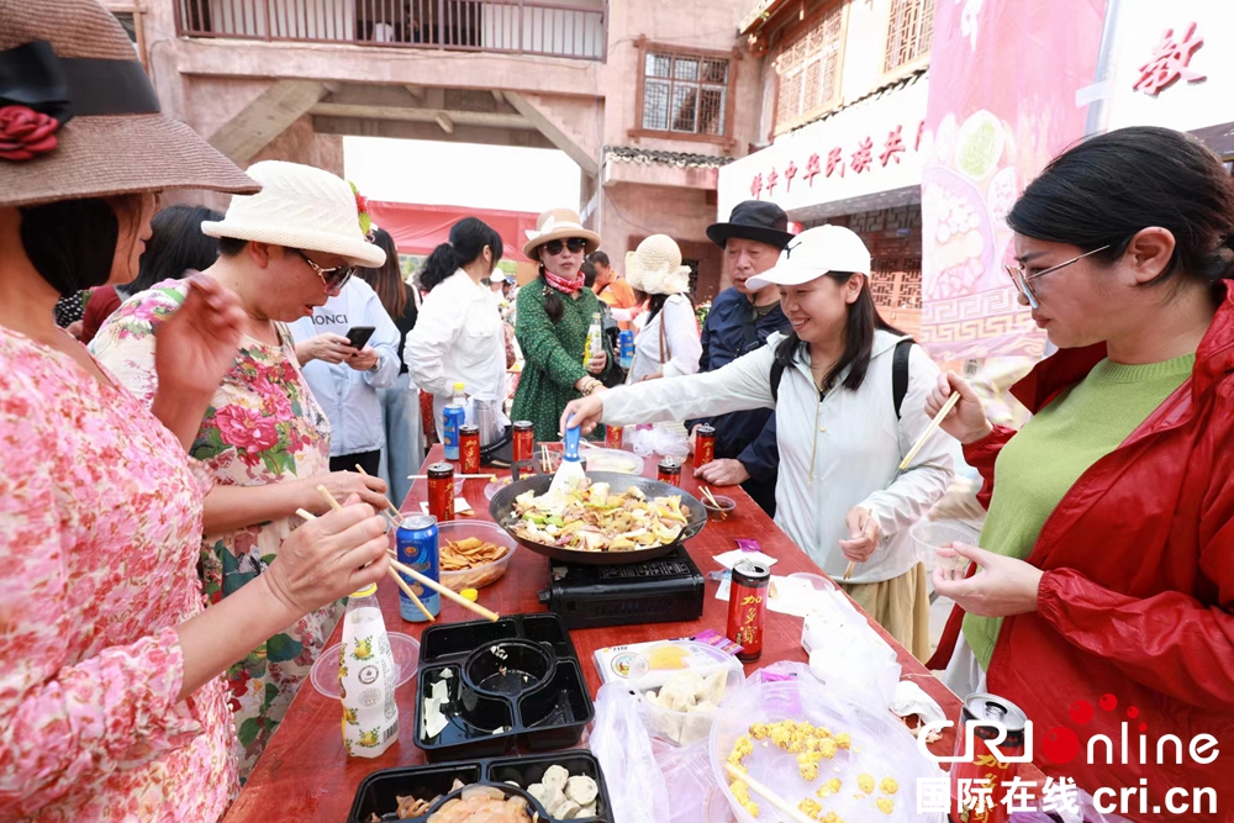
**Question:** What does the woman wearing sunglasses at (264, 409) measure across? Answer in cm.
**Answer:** Roughly 49.6 cm.

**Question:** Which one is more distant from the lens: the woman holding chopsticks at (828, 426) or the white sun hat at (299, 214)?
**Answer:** The woman holding chopsticks.

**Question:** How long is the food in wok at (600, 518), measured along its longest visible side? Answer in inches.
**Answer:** Roughly 12.0 in.

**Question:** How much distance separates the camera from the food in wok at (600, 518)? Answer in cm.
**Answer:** Roughly 125.1 cm.

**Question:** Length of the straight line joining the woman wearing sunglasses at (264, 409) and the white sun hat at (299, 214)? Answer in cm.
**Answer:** Roughly 32.4 cm.

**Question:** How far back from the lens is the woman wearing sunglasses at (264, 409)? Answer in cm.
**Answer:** Roughly 116.4 cm.

